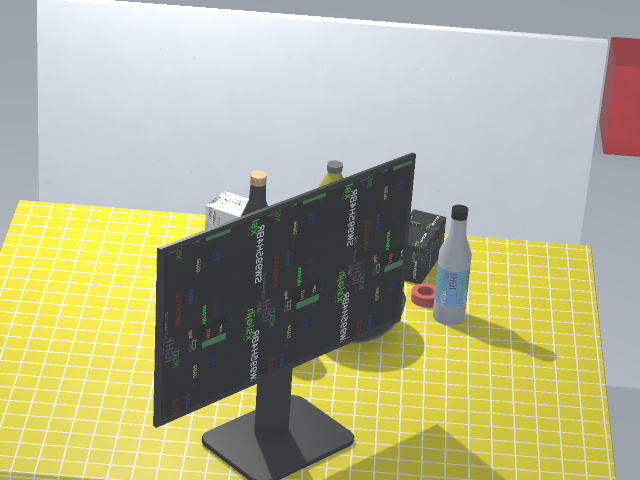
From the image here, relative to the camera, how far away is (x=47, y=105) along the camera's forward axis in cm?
436.5

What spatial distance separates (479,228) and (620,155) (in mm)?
1912

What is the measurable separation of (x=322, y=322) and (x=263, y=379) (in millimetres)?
139

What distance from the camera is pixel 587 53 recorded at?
13.891 ft

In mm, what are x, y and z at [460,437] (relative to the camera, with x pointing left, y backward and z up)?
(-239, -3549, -336)

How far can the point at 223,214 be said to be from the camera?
158.70 inches

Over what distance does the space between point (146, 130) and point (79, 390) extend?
922mm

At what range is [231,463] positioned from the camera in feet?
11.264

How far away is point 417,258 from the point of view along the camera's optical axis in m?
3.945

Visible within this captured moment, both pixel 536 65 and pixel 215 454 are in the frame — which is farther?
pixel 536 65

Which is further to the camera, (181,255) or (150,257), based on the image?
(150,257)

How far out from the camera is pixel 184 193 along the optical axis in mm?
4453

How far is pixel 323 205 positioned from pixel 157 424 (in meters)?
0.435

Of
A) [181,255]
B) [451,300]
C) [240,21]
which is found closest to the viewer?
[181,255]

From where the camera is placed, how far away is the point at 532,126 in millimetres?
4324

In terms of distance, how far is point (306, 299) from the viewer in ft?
11.131

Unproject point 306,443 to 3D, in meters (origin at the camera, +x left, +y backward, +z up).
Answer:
(0.023, -3.491, -0.341)
